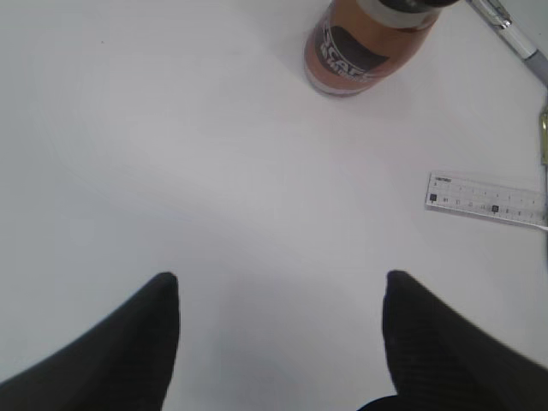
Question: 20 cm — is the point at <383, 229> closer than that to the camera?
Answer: no

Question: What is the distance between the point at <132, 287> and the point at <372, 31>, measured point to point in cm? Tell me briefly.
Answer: About 22.0 cm apart.

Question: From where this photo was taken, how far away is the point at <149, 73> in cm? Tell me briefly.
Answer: Depth: 29.2 cm.

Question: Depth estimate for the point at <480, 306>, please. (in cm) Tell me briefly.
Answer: I'd estimate 33.3 cm.

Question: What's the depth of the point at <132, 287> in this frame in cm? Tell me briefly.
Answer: Close to 28.9 cm.

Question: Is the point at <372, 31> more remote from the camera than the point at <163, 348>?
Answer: yes

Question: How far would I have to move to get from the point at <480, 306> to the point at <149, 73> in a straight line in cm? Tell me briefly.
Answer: 30.4 cm

